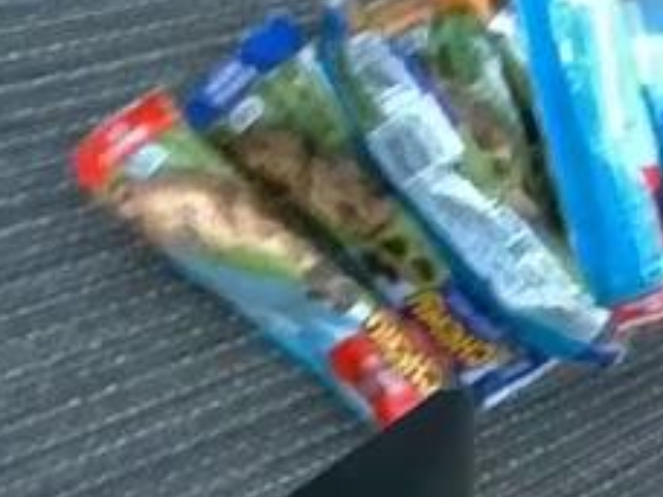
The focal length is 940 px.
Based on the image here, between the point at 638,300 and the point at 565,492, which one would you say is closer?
the point at 638,300

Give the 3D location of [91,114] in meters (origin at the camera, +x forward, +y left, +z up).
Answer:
(0.282, 0.064, 0.037)

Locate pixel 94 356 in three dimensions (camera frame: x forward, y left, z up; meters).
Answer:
(0.278, 0.062, -0.030)

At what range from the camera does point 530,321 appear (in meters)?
0.261

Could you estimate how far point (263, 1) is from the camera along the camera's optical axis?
296mm

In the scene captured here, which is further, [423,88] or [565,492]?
[565,492]

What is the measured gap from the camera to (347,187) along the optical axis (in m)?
0.272

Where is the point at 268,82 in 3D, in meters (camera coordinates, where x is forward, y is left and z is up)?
(0.276, 0.016, 0.046)

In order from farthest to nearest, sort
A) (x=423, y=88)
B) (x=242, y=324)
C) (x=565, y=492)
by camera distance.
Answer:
(x=565, y=492) → (x=242, y=324) → (x=423, y=88)

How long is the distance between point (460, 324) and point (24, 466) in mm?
124

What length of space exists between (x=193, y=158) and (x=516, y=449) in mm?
139

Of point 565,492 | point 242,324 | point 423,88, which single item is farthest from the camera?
point 565,492

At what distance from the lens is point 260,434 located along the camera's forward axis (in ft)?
0.948

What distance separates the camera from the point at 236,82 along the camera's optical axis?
10.97 inches

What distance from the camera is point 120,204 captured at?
10.19 inches

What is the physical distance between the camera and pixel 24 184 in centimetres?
27.6

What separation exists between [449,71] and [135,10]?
9.0 cm

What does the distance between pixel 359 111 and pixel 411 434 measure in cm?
18.5

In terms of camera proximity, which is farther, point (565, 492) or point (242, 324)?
point (565, 492)

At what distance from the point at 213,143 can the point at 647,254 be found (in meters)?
0.130

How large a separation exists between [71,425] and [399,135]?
0.119 m

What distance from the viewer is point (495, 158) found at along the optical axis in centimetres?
28.1

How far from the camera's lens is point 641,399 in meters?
0.325
